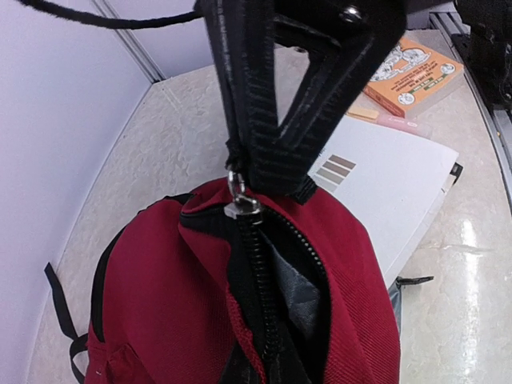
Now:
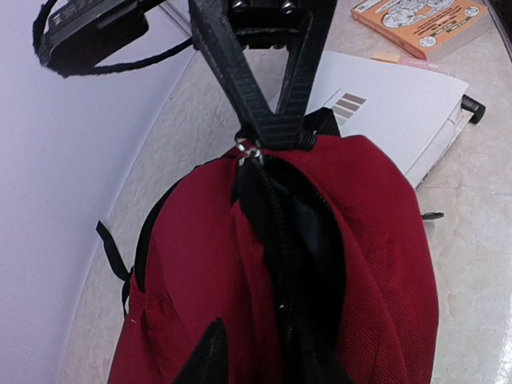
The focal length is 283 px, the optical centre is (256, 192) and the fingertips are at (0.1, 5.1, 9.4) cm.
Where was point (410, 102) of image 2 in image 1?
[402, 170]
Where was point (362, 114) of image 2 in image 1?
[354, 180]
